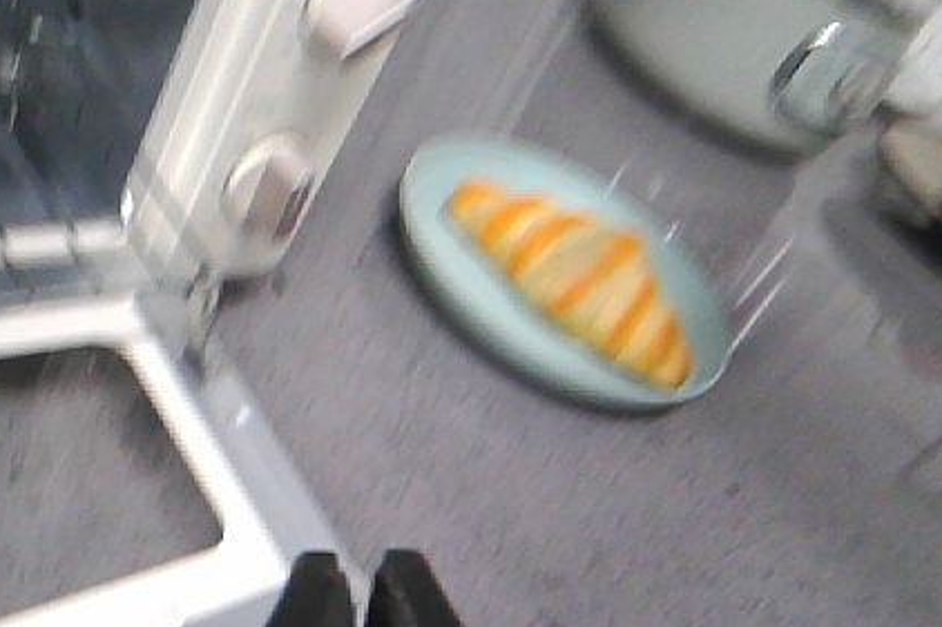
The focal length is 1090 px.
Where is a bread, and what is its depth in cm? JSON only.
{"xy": [579, 268], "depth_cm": 57.5}
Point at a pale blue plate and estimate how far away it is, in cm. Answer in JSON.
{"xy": [465, 284], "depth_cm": 53.7}
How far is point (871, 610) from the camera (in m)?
0.498
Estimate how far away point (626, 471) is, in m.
0.492
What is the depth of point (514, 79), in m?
0.750
